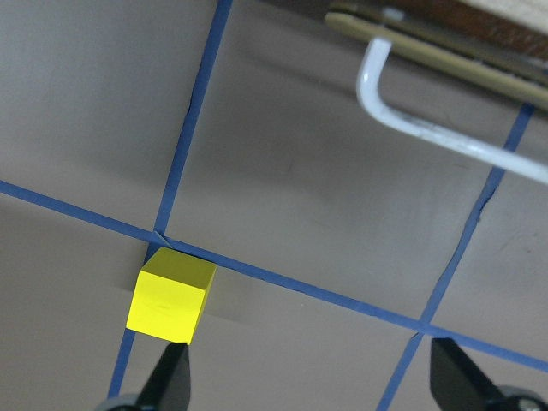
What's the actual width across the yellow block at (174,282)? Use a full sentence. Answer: The yellow block at (174,282) measures 51 mm across.
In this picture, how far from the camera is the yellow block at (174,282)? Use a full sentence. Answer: Looking through the camera, the yellow block at (174,282) is about 286 mm away.
